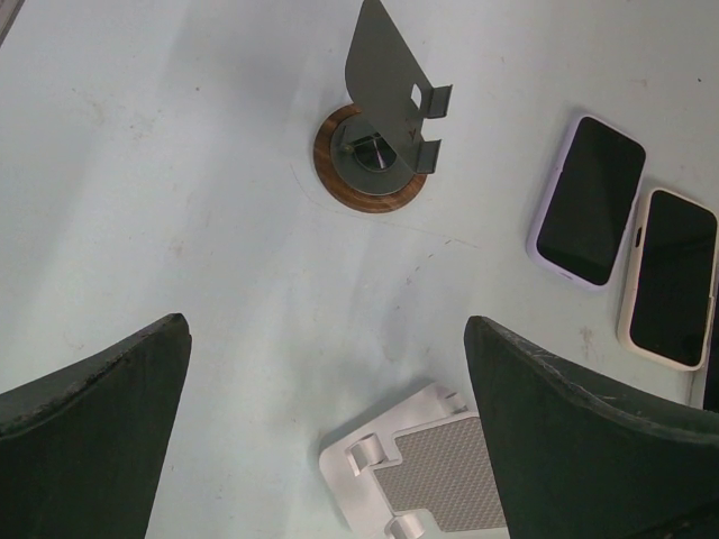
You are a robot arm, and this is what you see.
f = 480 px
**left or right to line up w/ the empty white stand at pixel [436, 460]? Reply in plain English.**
Relative to my fingers, the empty white stand at pixel [436, 460] is on my right.

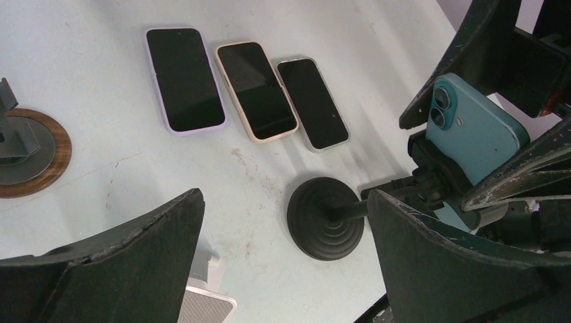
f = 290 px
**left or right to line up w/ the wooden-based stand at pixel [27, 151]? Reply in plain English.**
Relative to my fingers, the wooden-based stand at pixel [27, 151] is on my left.

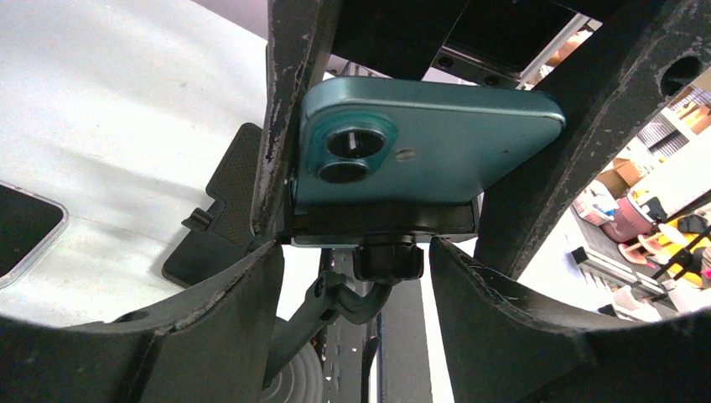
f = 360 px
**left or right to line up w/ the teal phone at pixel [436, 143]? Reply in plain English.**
Relative to my fingers, the teal phone at pixel [436, 143] is on my right.

